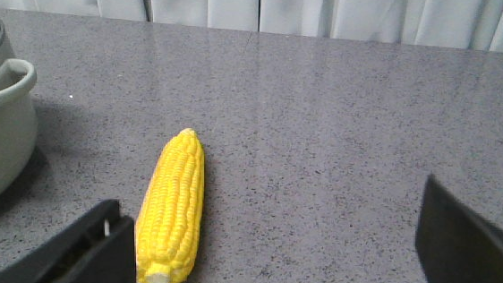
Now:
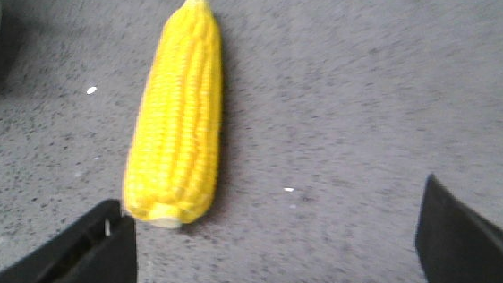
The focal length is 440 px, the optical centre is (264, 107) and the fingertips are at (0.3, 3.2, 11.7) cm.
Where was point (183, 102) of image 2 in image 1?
[177, 193]
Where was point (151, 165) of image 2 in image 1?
[152, 233]
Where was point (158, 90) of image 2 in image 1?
[159, 186]
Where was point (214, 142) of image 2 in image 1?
[198, 224]
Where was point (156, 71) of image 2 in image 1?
[157, 174]
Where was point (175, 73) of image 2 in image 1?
[172, 175]
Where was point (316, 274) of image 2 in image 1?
out of view
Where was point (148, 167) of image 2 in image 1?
[149, 235]
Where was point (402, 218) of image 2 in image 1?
out of view
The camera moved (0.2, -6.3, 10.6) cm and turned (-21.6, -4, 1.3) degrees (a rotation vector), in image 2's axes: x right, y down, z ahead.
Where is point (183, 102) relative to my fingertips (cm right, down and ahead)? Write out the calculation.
Same point in image 1: (177, 193)
Lens distortion: small
With the camera's turn undone = (177, 193) rotated by (21.6, 4, -1.3) degrees = (209, 27)
Shift in y = 27 - 102 = -75 px
Pixels from centre = 27 - 107 = -80 px
Depth = (focal length * move down - pixels from centre * move ahead) / shift = (440 * (-6.3) - (-80) * 10.6) / (-75) = (-2772 - (-848)) / (-75) = -1924 / (-75) = 25.7 cm
Right of the camera = (x - centre x) * depth / focal length = (183 - 264) * 25.7 / 440 = -4.7 cm
Down from the camera = (y - centre y) * depth / focal length = (102 - 107) * 25.7 / 440 = -0.3 cm
From the fingertips = (right, down, depth) - fingertips = (-4.7, -0.3, 25.7) - (0.3, 3.2, 11.7) = (-5.0, -3.5, 14.0) cm
Between the fingers? no
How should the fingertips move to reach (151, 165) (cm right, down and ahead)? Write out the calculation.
Same point in image 1: (152, 233)
Lens distortion: small
With the camera's turn undone = (152, 233) rotated by (21.6, 4, -1.3) degrees = (189, 65)
Shift in y = 65 - 165 = -100 px
Pixels from centre = 65 - 107 = -42 px
Depth = (focal length * move down - pixels from centre * move ahead) / shift = (440 * (-6.3) - (-42) * 10.6) / (-100) = (-2772 - (-445.2)) / (-100) = -2326.8 / (-100) = 23.3 cm
Right of the camera = (x - centre x) * depth / focal length = (151 - 264) * 23.3 / 440 = -6.0 cm
Down from the camera = (y - centre y) * depth / focal length = (165 - 107) * 23.3 / 440 = 3.1 cm
From the fingertips = (right, down, depth) - fingertips = (-6.0, 3.1, 23.3) - (0.3, 3.2, 11.7) = (-6.3, -0.1, 11.6) cm
Between the fingers? no
